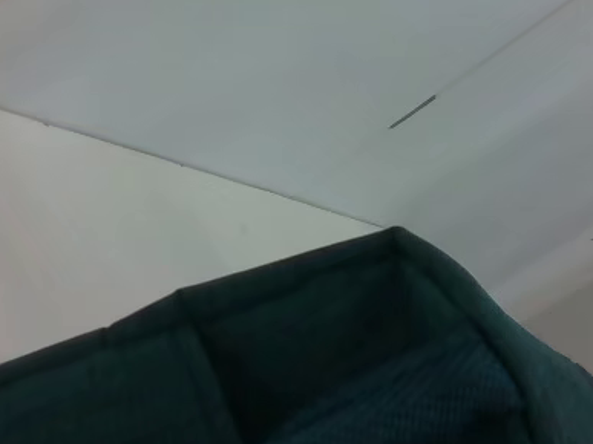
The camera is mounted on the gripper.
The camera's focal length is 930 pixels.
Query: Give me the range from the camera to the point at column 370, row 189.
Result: Somewhere near 81.2 centimetres.
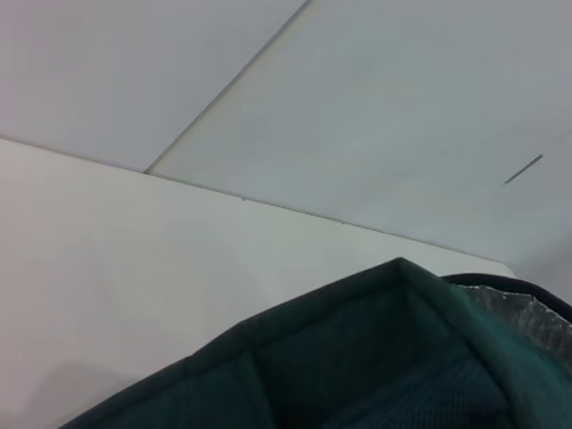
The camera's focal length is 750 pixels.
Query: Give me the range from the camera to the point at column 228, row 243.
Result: Somewhere near 51.1 centimetres.
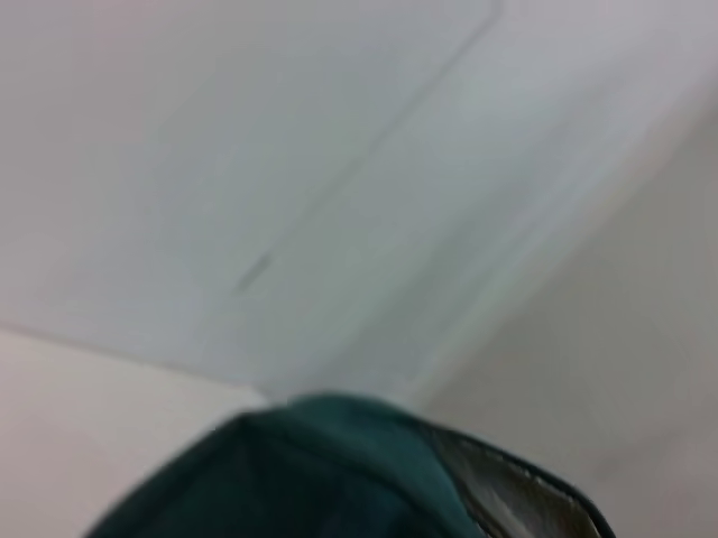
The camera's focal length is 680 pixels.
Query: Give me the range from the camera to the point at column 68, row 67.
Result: Somewhere near 37.0 centimetres.
